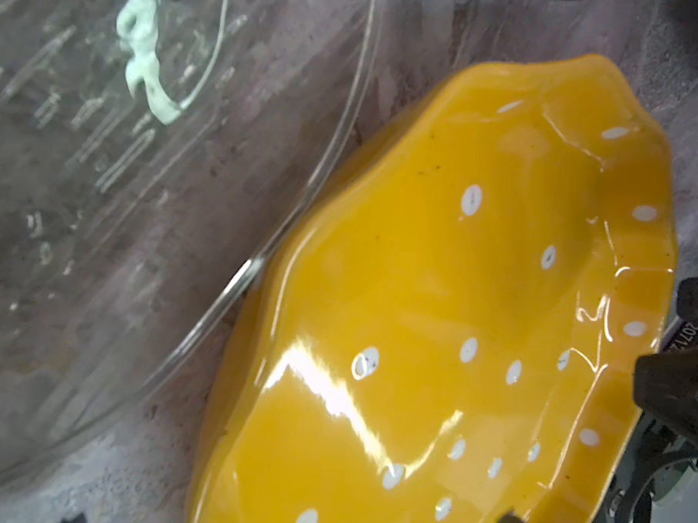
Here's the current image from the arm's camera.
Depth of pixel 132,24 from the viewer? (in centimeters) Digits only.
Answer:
8.9
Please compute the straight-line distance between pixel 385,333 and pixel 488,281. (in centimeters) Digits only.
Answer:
4.2
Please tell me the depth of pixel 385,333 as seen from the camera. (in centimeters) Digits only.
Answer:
14.2
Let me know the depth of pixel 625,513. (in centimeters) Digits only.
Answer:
28.3
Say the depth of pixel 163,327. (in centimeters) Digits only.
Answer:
10.9
